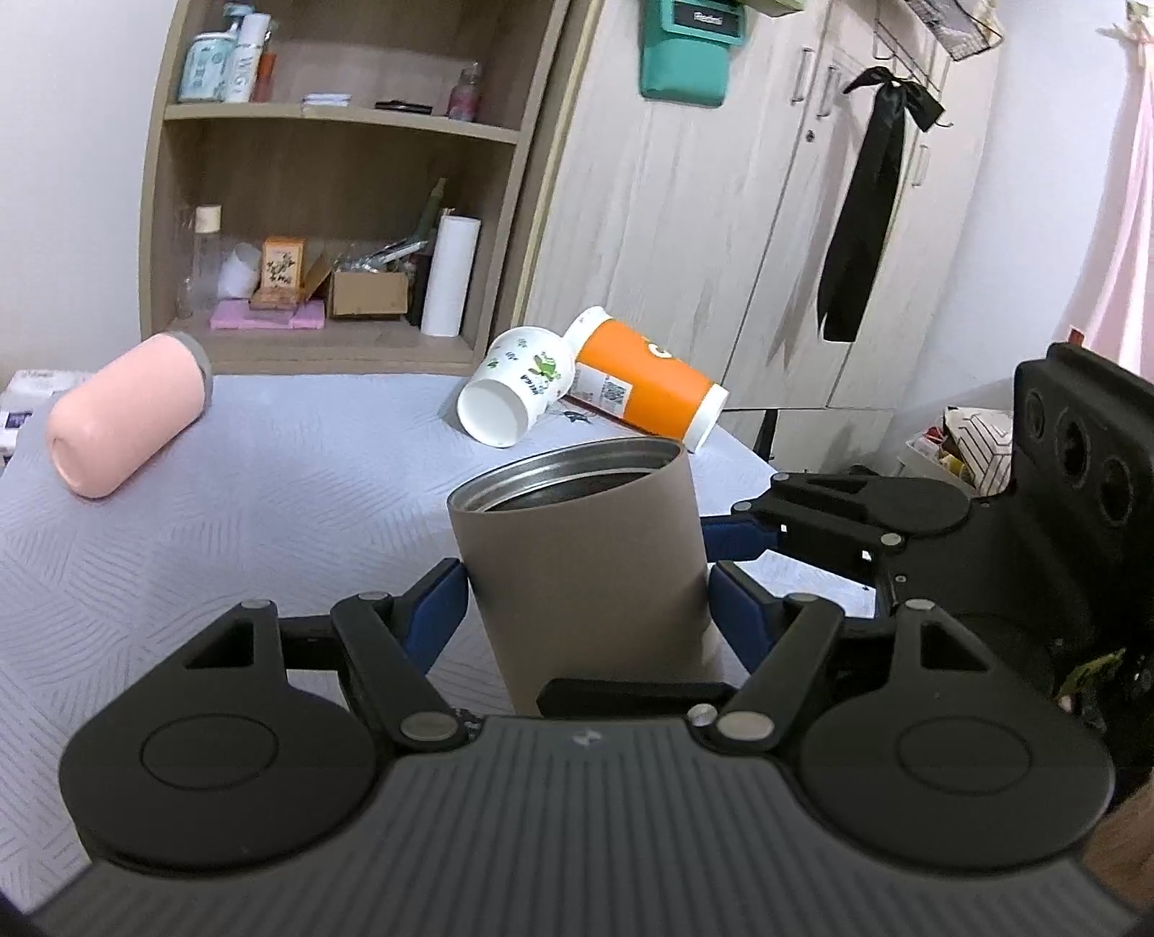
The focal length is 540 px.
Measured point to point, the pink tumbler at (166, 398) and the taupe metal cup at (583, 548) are twenty-seven centimetres apart.
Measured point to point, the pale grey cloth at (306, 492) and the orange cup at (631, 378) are twenty-six centimetres apart.
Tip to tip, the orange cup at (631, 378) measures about fourteen centimetres.
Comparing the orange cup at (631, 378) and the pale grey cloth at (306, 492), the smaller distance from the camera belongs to the pale grey cloth.
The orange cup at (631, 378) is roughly seven centimetres across.
